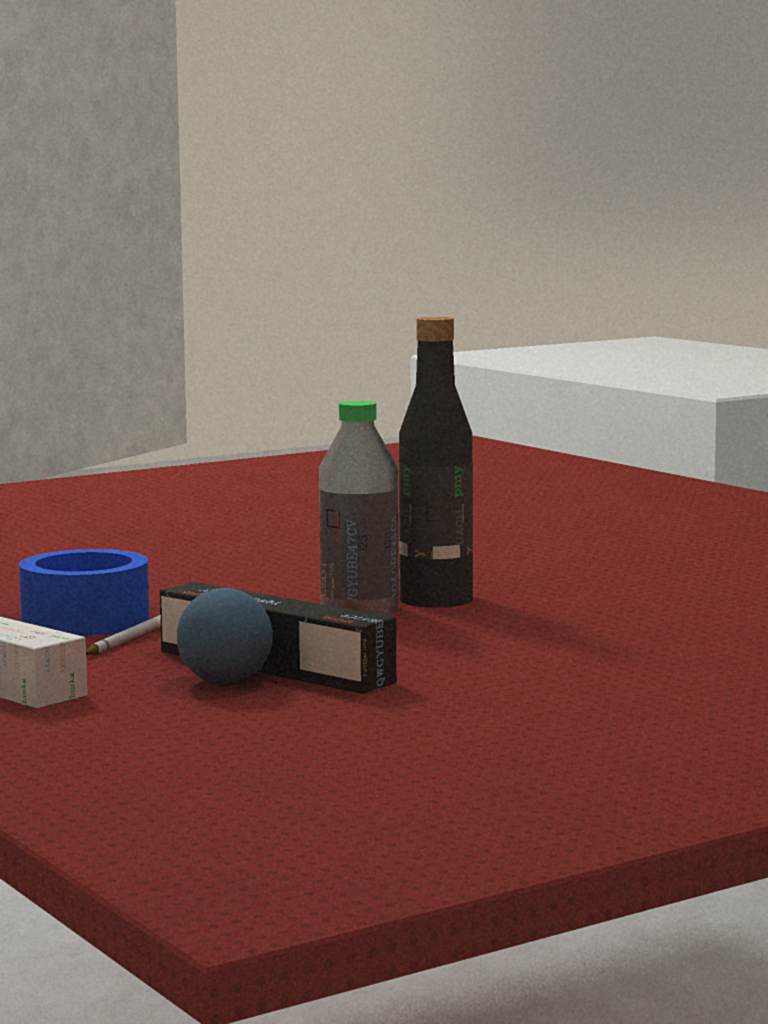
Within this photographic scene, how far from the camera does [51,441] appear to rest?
20.510ft

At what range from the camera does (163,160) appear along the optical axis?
667.6cm

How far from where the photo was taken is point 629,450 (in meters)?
2.96

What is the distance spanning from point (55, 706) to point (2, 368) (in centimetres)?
472.8

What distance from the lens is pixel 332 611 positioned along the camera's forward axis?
1.46m

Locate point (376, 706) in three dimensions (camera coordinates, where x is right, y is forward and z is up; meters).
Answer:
(-0.005, 1.394, -0.130)

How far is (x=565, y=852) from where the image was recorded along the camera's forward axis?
3.632 ft

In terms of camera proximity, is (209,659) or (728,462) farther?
(728,462)

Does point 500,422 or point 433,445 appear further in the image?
point 500,422

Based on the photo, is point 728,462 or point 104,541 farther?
point 728,462

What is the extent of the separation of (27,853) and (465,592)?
64.2cm

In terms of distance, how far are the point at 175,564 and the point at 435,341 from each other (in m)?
0.35

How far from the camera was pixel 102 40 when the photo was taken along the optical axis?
6332 millimetres

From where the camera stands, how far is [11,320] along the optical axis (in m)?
6.04

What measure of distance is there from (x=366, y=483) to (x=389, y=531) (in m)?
0.04

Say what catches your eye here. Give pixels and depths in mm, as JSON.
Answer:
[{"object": "box", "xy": [307, 639], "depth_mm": 1450}, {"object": "ball", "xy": [224, 636], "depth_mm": 1419}]

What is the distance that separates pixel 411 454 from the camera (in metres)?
1.67

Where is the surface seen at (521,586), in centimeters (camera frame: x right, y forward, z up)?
(11.6, 176.2, -6.3)
